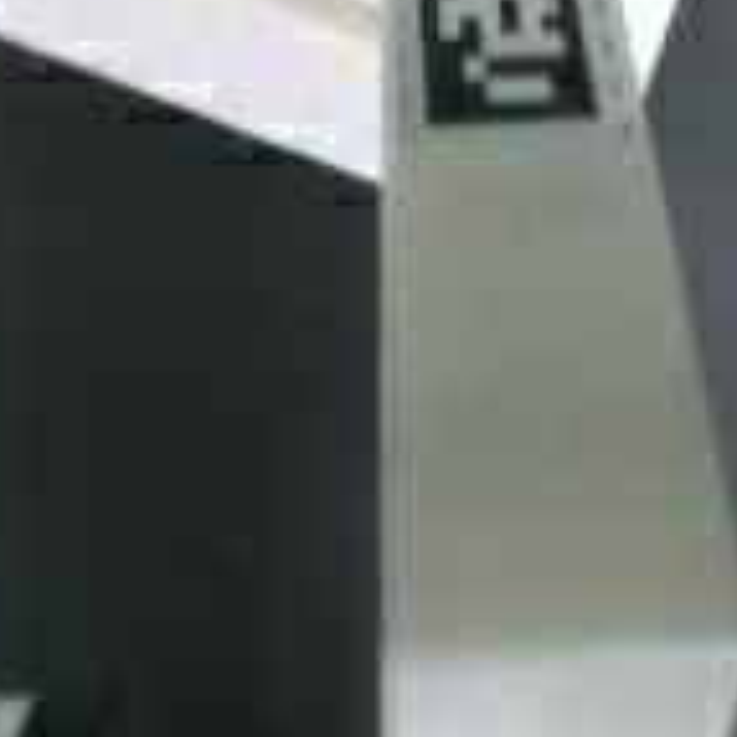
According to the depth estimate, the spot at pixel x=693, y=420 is 7 centimeters from the camera.
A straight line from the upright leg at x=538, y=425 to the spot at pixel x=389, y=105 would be 3 centimeters long.
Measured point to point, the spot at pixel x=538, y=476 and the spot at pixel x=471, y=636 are 1 centimeter apart.
